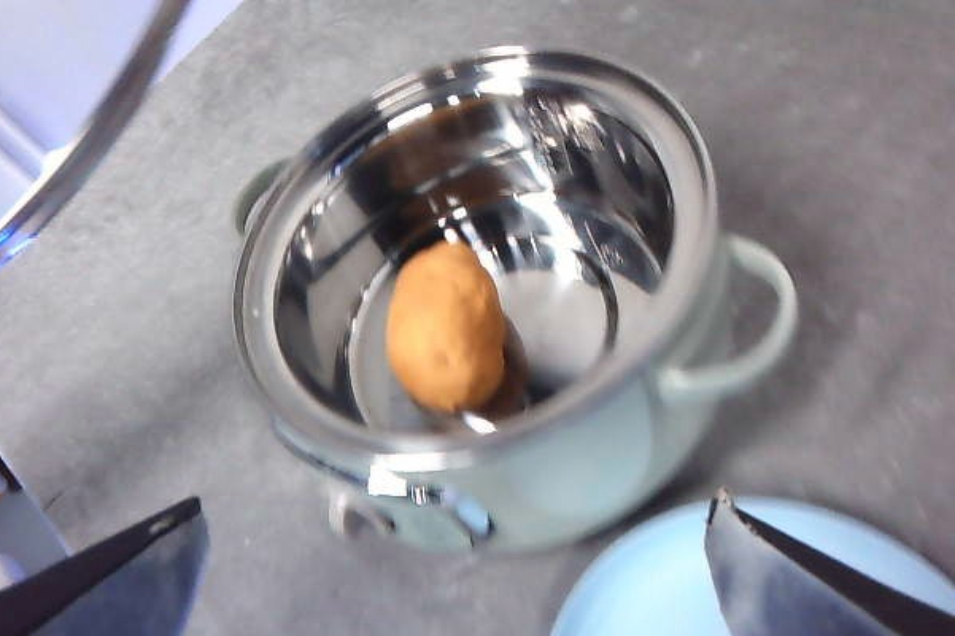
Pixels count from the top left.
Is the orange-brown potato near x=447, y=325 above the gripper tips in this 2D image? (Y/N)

Y.

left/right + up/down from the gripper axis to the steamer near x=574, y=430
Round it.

Right by 2 inches / down by 2 inches.

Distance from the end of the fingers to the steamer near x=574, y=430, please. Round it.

6 inches.

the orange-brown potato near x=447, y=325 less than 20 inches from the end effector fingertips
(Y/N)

Y

